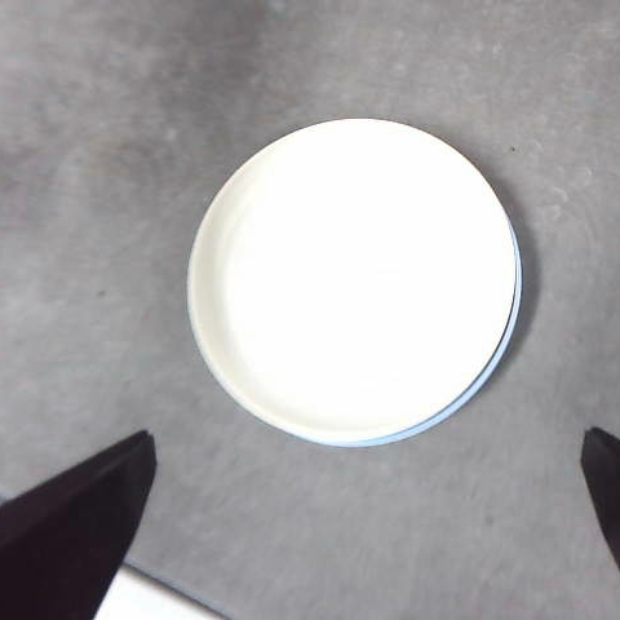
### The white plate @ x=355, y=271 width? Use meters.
approx. 0.224 m

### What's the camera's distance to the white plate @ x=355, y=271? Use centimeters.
approx. 39.2 cm

